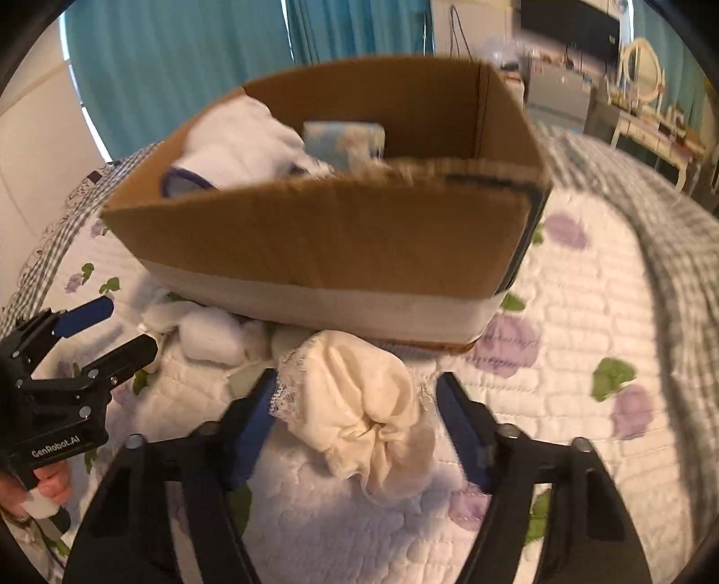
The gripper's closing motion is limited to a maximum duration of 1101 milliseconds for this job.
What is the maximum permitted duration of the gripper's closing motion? The maximum permitted duration is 1101 milliseconds.
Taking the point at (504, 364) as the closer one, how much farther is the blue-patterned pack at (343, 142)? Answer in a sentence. Along the optical axis, the blue-patterned pack at (343, 142) is offset behind the point at (504, 364) by 2.2 inches.
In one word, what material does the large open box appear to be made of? Cardboard
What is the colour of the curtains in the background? Teal blue
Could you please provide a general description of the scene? An open box containing a white cloth item and a blue-and-white item rests on a floral quilted cover, with a bunched, cream-coloured cloth item in front of it between two gripper jaws. A second gripper is visible at the left, held by a hand. Curtains, a wall-mounted screen and a dressing table with a mirror appear in the background.
